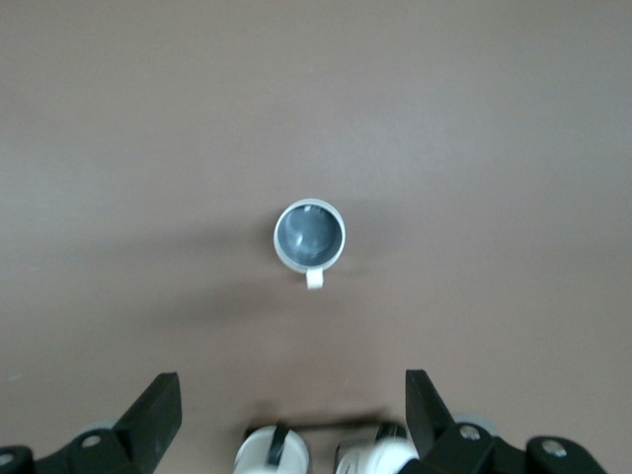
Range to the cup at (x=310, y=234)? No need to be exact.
51 centimetres.
